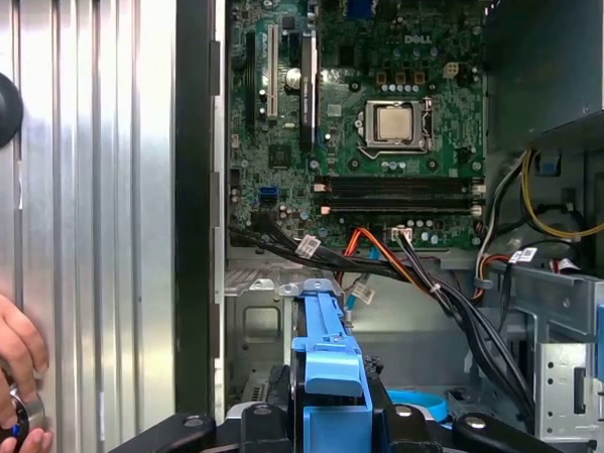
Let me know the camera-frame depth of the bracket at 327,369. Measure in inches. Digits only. 4.7
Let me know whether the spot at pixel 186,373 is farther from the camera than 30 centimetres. nope
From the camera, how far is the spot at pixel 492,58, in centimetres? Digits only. 38.5
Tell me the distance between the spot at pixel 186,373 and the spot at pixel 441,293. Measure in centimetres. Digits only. 21.3
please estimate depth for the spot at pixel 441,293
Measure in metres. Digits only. 0.331
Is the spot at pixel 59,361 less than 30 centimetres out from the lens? nope
